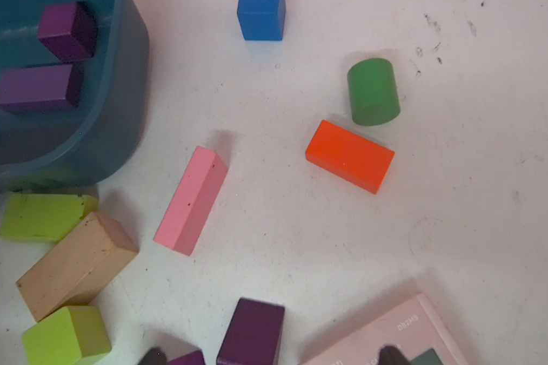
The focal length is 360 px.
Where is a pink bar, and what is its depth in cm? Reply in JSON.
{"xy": [192, 200], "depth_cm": 22.1}
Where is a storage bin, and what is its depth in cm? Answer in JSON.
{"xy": [117, 107], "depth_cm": 22.8}
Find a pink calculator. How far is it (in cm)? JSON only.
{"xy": [430, 326], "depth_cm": 18.9}
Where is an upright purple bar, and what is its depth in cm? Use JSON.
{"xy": [250, 360], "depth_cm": 18.8}
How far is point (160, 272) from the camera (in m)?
0.239
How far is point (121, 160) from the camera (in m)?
0.253
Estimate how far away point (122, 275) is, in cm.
24.2
